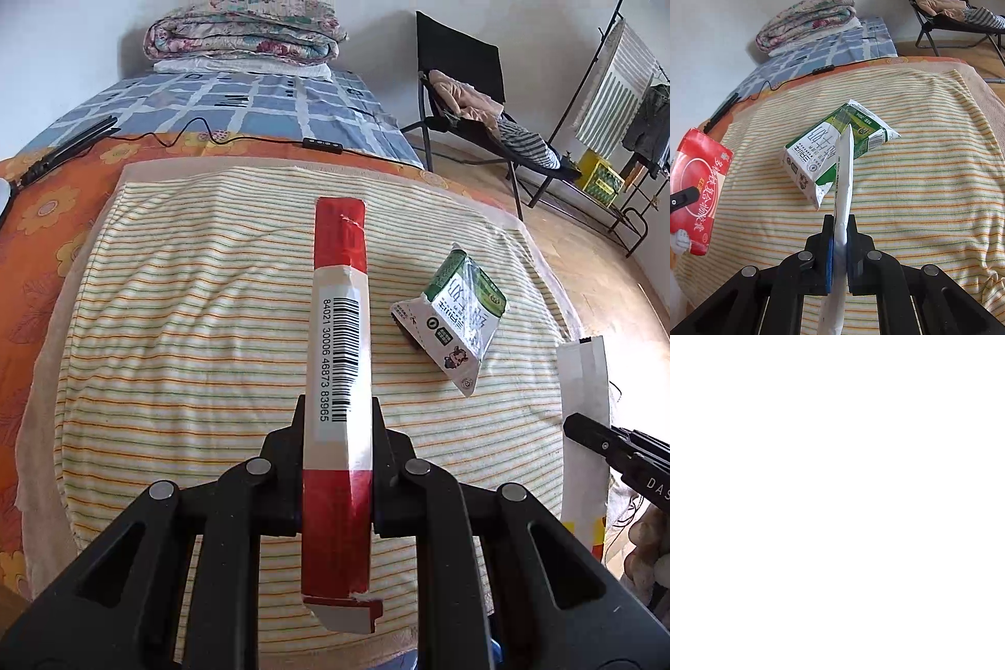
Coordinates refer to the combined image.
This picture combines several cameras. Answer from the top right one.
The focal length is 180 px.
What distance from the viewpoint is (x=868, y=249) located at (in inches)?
3.20

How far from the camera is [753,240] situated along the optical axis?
210 mm

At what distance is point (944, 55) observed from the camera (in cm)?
97.1

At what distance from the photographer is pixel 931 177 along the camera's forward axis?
7.36 inches

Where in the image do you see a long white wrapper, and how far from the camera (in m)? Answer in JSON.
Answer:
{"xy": [844, 182], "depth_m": 0.111}

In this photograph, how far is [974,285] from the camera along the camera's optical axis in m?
0.10

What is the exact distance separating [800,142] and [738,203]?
0.486 ft

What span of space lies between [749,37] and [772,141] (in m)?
1.36

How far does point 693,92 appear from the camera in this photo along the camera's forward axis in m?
0.70

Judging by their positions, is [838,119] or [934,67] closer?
[838,119]

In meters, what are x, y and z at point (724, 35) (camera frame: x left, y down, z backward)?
(0.776, -0.920, -0.828)

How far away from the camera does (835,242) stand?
9.3cm

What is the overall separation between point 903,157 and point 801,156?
0.402 ft

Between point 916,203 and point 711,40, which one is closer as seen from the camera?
point 916,203

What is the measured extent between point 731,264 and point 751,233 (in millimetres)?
61

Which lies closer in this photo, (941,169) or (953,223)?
(953,223)

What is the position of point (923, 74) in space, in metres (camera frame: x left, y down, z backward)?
(-0.166, -0.182, -0.295)

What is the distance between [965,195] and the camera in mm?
159
